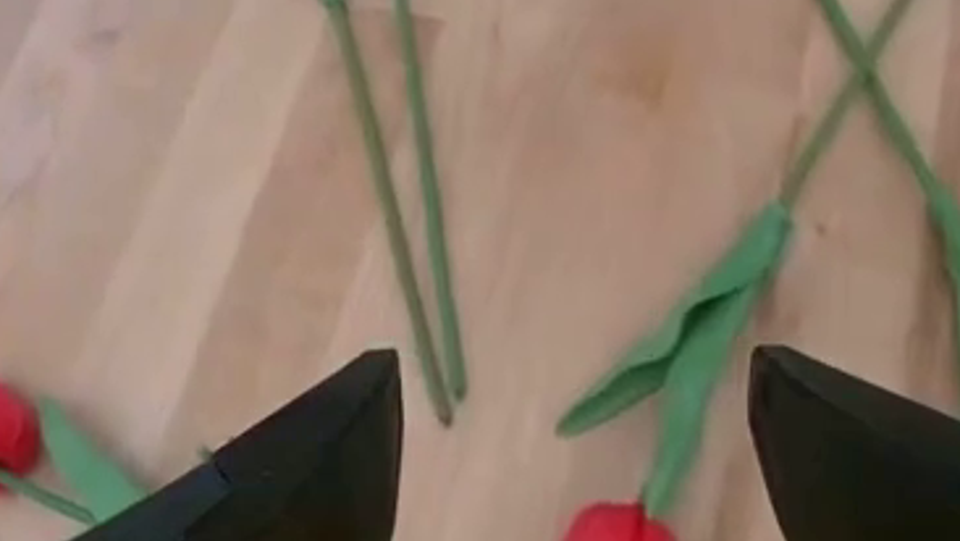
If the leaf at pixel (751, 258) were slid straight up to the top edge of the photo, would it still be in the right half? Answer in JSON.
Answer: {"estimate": "yes"}
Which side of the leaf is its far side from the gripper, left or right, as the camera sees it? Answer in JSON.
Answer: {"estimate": "right"}
